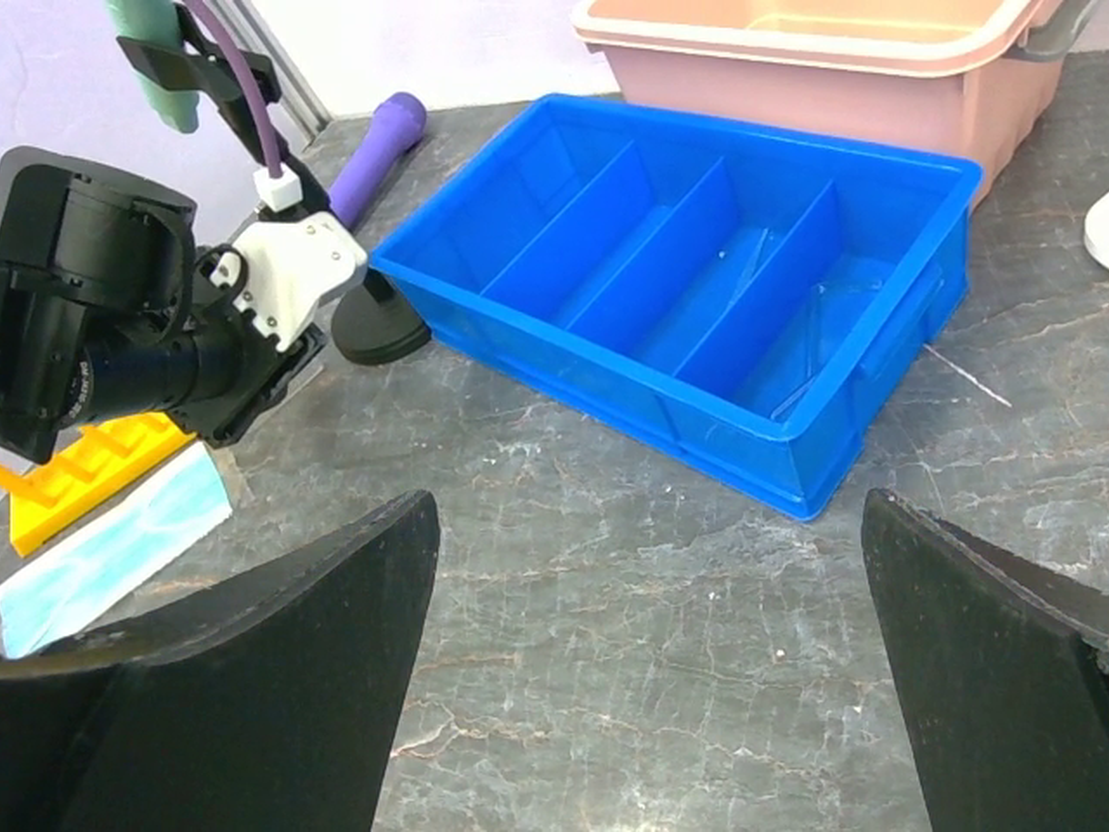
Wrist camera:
The side of the image the yellow holed tube rack at pixel (122,446) must move toward to reach the blue divided tray at pixel (693,267) is the right.
The vertical direction in the picture that takes the yellow holed tube rack at pixel (122,446) to the blue divided tray at pixel (693,267) is up.
